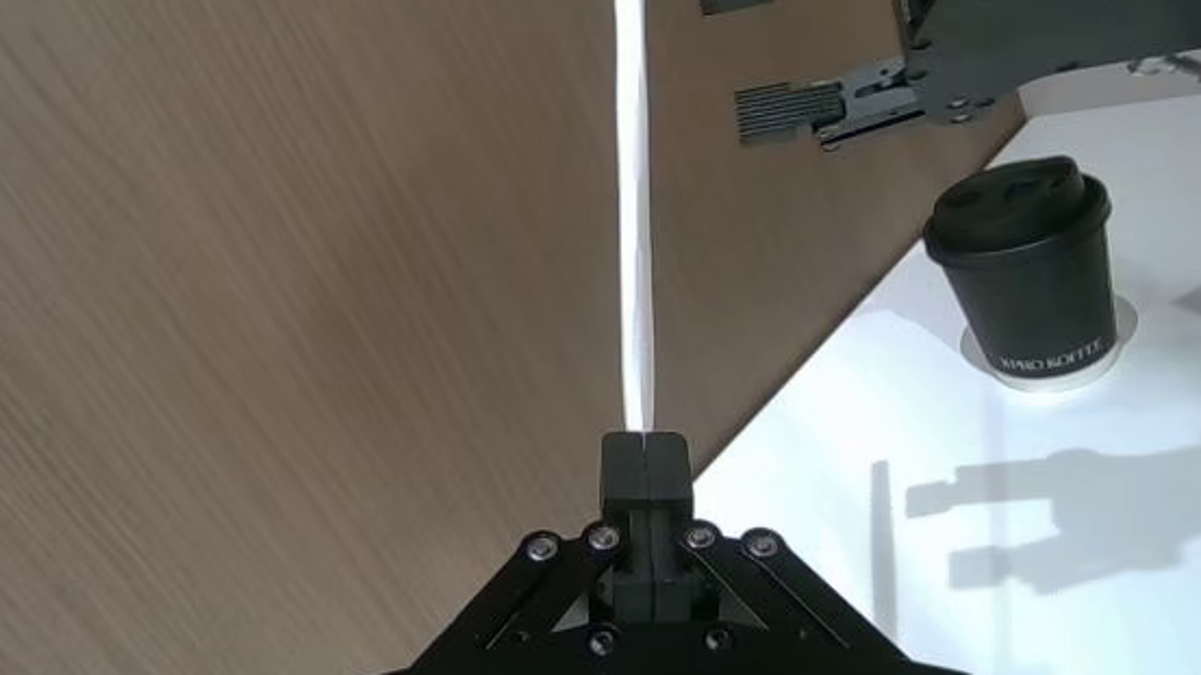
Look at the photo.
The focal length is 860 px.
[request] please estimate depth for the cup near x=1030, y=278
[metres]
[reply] 0.411 m
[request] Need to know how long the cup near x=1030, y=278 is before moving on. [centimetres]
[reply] 11.3 cm
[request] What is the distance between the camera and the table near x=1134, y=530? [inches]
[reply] 13.8 in
